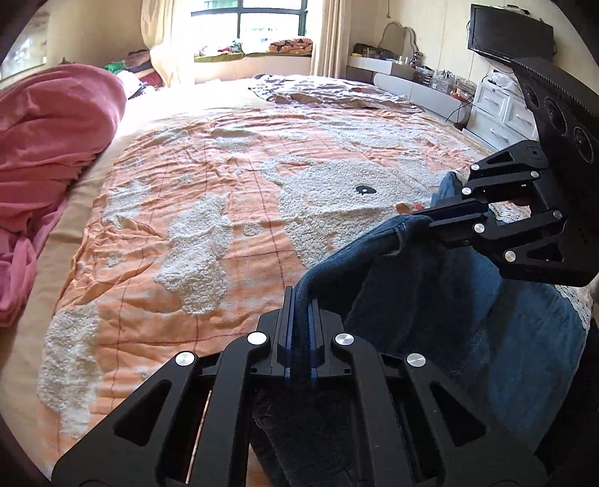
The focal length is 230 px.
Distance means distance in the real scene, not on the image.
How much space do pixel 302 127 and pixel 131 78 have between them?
1830 millimetres

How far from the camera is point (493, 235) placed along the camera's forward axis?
10.0cm

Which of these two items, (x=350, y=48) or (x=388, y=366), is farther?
(x=350, y=48)

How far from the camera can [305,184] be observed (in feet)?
1.075

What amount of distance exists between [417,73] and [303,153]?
2260 mm

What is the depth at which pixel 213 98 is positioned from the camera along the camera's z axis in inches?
31.64

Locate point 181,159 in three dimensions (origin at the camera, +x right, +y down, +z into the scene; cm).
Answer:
(-22.7, -15.4, 38.7)

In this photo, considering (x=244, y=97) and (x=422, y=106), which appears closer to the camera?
(x=244, y=97)

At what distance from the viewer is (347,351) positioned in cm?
7.2

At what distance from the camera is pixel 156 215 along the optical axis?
10.68 inches

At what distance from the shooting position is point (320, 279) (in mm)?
119

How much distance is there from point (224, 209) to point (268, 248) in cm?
8.9

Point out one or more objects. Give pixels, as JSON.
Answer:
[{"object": "pants", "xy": [467, 318]}]

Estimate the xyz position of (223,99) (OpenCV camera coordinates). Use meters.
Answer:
(-0.302, -0.553, 0.764)

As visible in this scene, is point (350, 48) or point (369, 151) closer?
point (369, 151)

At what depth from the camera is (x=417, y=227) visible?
5.31 inches

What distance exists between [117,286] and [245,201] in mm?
189

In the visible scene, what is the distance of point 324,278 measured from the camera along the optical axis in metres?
0.120
